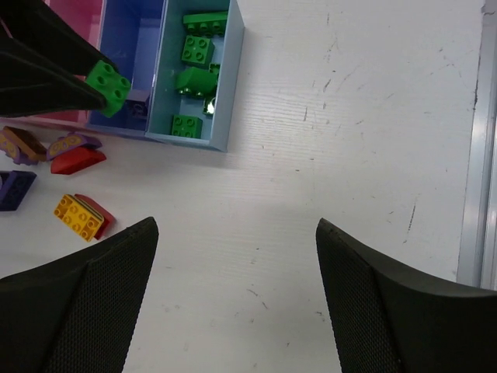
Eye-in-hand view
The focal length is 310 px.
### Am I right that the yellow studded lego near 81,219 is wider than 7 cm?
Nope.

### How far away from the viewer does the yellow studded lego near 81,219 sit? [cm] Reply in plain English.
It's 38.1 cm away.

